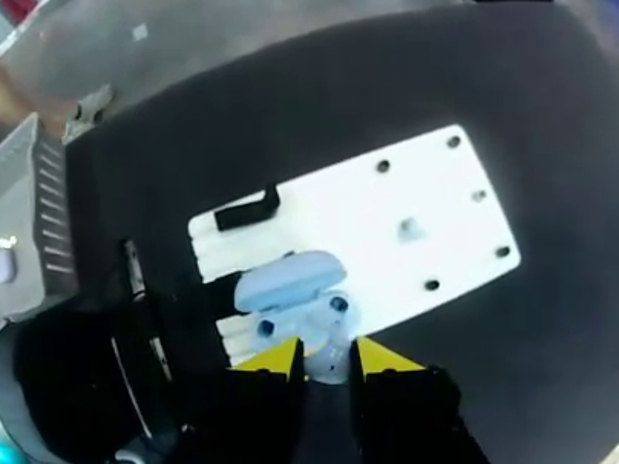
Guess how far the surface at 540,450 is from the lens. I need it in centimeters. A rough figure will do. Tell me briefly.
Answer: Around 23 cm.
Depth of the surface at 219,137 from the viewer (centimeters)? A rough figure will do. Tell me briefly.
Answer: 33 cm from the camera.
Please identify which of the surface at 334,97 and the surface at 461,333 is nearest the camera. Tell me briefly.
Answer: the surface at 461,333
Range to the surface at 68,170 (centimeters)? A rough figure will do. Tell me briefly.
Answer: I'd estimate 35 cm.
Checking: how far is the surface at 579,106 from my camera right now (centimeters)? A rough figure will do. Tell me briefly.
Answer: Its depth is about 29 cm.
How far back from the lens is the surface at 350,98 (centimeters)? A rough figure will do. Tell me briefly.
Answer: The surface at 350,98 sits about 32 cm away.
